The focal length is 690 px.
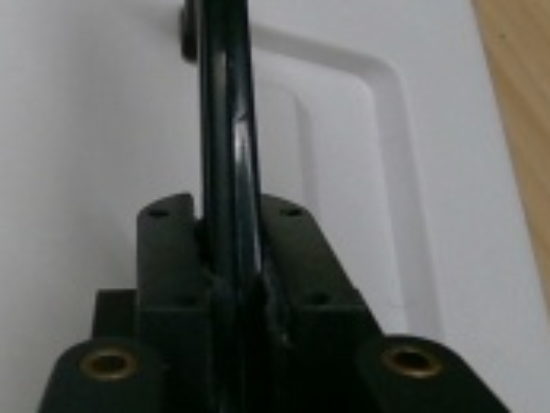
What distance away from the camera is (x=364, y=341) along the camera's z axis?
0.261 feet

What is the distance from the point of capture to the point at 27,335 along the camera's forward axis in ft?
0.48

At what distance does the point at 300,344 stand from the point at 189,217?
0.113 ft

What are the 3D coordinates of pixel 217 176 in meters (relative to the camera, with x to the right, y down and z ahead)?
(-0.008, -0.004, 0.093)

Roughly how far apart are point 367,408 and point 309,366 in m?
0.01

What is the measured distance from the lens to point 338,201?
227 mm

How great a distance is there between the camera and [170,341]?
7.8 centimetres

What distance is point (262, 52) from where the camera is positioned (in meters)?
0.23

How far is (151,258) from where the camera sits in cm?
8.9

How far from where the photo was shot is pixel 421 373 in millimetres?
73

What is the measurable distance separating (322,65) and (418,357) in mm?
179

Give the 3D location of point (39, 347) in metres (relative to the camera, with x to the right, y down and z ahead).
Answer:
(-0.052, 0.031, 0.147)

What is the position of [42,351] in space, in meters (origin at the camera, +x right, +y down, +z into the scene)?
(-0.051, 0.032, 0.147)

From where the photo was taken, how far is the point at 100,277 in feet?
0.54

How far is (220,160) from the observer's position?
0.307 feet
